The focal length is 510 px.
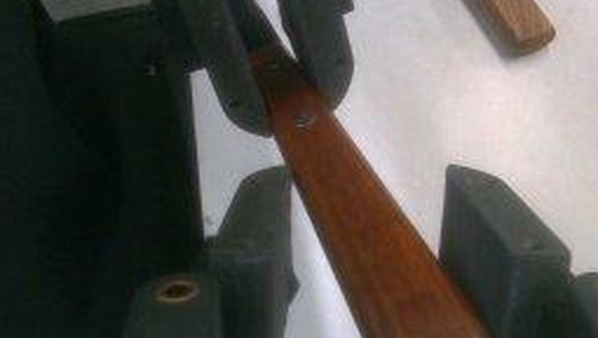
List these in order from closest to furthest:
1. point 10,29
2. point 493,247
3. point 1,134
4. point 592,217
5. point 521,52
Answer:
1. point 493,247
2. point 592,217
3. point 521,52
4. point 1,134
5. point 10,29

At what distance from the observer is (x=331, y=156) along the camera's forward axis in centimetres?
10.0

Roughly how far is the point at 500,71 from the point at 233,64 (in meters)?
0.11

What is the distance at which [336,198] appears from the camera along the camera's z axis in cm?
9.0

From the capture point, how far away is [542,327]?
0.07 metres

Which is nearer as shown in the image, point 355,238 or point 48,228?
point 355,238

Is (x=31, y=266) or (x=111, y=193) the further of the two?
(x=111, y=193)

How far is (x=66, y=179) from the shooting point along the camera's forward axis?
0.20 m

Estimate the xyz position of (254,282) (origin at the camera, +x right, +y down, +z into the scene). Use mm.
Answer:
(-6, 15, 70)

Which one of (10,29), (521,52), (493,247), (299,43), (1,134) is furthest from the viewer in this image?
(10,29)

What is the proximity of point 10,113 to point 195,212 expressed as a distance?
0.08 m

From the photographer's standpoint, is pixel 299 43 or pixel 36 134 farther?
pixel 36 134

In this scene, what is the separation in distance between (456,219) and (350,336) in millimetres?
81

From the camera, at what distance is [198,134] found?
0.608 ft

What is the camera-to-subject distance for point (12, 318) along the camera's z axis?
184mm

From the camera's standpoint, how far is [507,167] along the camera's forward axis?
0.16 metres

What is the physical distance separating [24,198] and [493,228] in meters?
0.18

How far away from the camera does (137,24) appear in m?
0.36

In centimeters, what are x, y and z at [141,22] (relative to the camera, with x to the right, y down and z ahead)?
(-10.9, -10.2, 36.1)

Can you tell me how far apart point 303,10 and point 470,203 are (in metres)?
0.05

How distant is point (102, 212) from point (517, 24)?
170 millimetres

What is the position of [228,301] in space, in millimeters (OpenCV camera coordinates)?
(-10, 18, 70)

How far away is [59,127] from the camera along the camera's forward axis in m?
0.21
